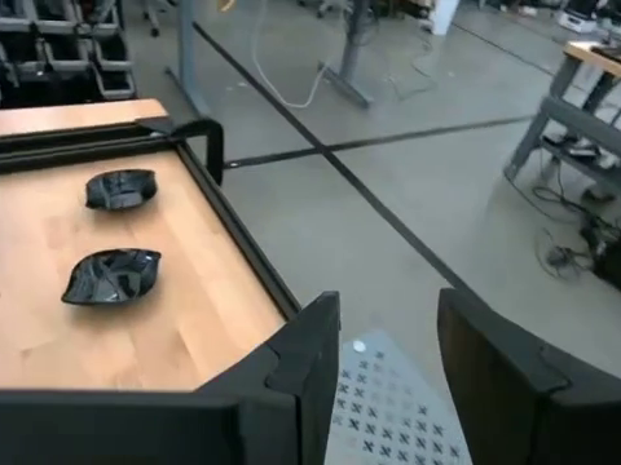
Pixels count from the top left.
Question: the camera and the spot at (391, 311) more than 3.8 m apart? Answer yes or no.
Answer: No.

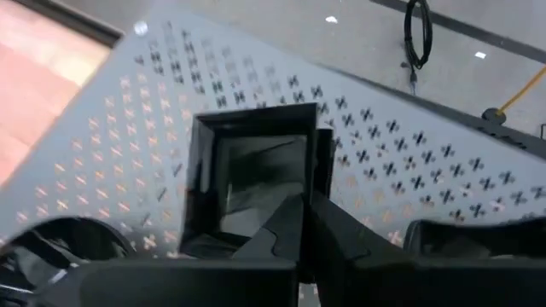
Question: the camera and the spot at (136, 229) more than 0.1 m apart? Answer yes or no.
Answer: Yes.

